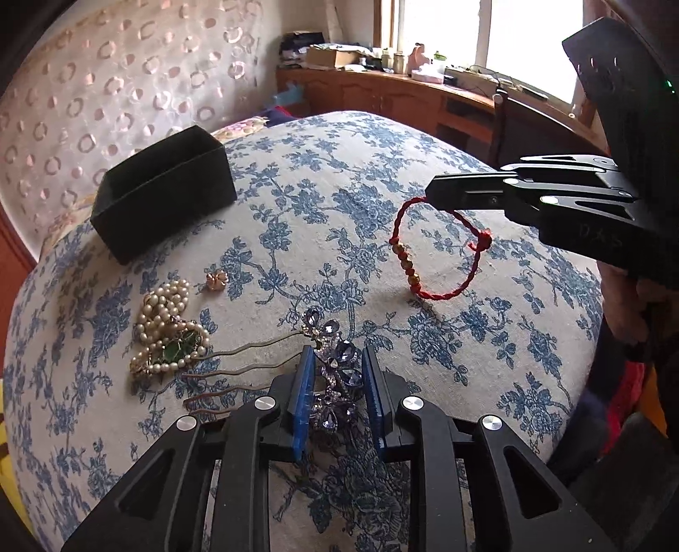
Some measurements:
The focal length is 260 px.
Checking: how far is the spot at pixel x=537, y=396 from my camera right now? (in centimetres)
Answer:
11.3
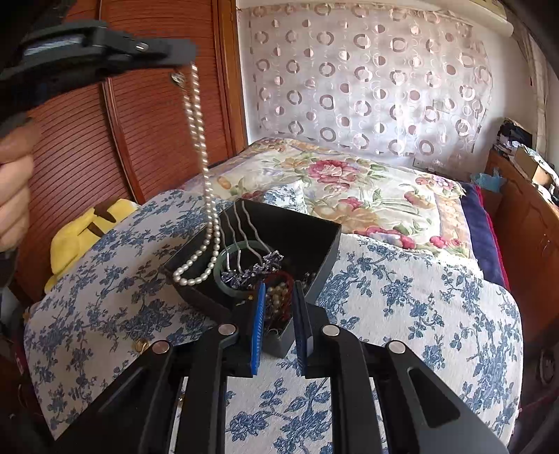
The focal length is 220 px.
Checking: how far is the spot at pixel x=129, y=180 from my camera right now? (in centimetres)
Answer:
74.3
